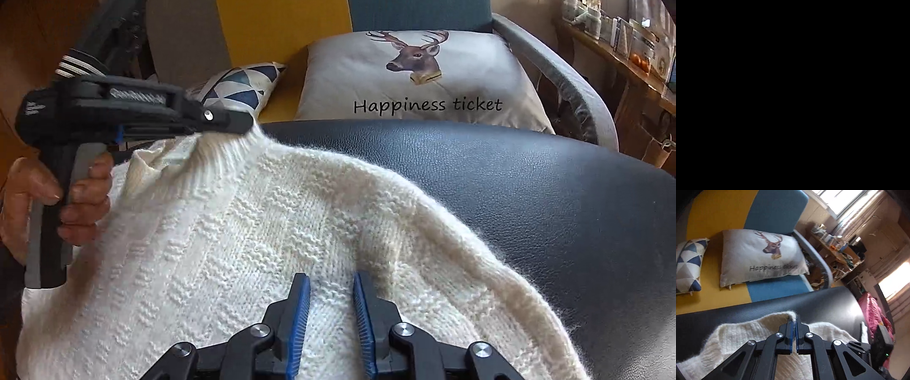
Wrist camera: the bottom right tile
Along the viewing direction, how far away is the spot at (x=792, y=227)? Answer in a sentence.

The camera is separated from the spot at (x=792, y=227) by 58.5 centimeters.

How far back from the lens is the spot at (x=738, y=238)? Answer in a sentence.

From the lens, the spot at (x=738, y=238) is about 32.8 centimeters away.

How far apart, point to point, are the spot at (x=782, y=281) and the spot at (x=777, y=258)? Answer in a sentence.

A string stretched from the spot at (x=782, y=281) to the spot at (x=777, y=258) would measure 13.6 centimeters.

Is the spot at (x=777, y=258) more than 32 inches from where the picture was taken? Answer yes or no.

No

